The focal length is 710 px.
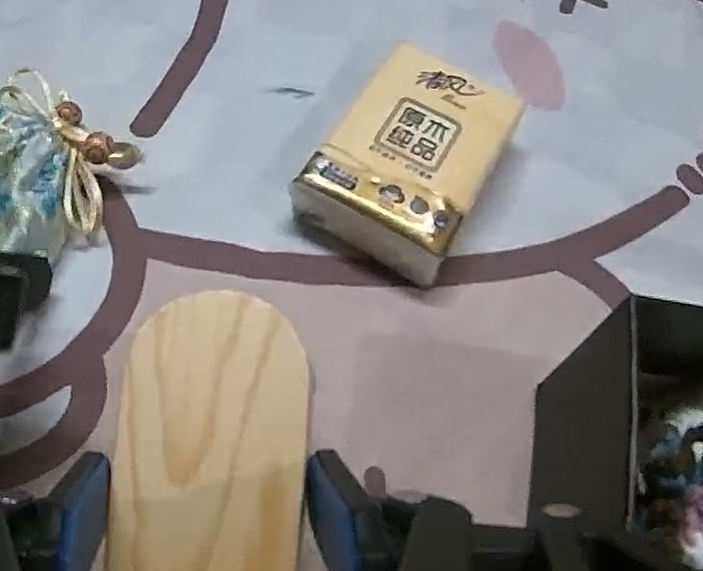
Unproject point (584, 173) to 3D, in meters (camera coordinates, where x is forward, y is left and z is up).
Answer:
(0.264, -0.092, 0.043)

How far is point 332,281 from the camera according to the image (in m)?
0.237

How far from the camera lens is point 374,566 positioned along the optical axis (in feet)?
0.321

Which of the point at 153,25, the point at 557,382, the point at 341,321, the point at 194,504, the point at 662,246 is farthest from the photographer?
the point at 153,25

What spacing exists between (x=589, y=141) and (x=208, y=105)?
5.97 inches

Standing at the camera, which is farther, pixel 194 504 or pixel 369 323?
pixel 369 323

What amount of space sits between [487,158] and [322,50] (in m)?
0.091

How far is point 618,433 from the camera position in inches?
6.18

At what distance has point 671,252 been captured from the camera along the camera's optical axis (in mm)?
253

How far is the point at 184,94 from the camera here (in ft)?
0.875

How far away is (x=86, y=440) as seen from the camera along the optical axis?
0.208 meters

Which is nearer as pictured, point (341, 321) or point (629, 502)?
point (629, 502)

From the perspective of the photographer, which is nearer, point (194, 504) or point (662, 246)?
point (194, 504)

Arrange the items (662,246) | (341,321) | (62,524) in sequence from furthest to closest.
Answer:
(662,246)
(341,321)
(62,524)

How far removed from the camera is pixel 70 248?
236 millimetres

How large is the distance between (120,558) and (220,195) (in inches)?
5.87

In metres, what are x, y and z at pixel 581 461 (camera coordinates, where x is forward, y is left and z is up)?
(0.176, -0.062, -0.045)

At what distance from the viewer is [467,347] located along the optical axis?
9.09 inches

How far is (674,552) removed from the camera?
5.65 inches

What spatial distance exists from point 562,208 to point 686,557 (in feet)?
0.473

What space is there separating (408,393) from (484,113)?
0.319 feet

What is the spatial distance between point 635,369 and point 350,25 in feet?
0.635

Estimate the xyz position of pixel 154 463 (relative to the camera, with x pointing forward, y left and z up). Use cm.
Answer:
(13.5, 3.9, -3.6)
